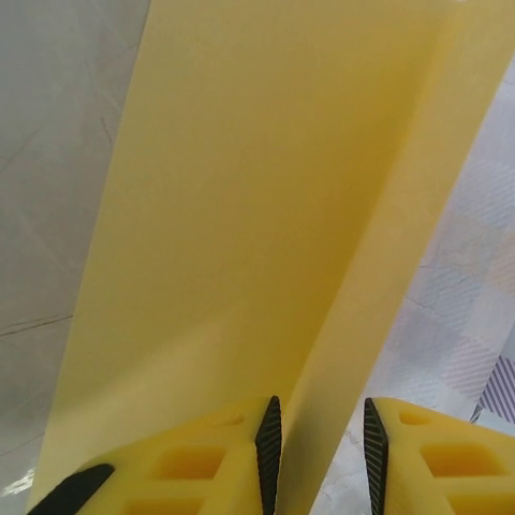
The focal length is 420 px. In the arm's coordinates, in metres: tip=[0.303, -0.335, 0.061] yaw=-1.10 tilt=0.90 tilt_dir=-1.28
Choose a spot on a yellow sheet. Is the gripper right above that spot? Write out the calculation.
Yellow sheet: pixel (296, 133)
Spot straight below the gripper: (203, 336)
Error right in the image ≈ 0.037 m
Error up in the image ≈ 0.047 m
Image right, in the arm's axes = (cos(yaw), sin(yaw)) = (cos(-1.10), sin(-1.10)) = (0.454, -0.891)
Image up, in the arm's axes = (-sin(yaw), cos(yaw)) = (0.891, 0.454)
Move = error right · image right + error up · image up = 0.037 · (0.454, -0.891) + 0.047 · (0.891, 0.454) = (0.059, -0.012) m
Goal = tip + move = (0.303, -0.335) + (0.059, -0.012) = (0.362, -0.347) m
Length of the move = √(0.059² + (-0.012)²) = 0.060 m
Lined up (within 0.02 m)? 0.060 ≥ 0.02, so no
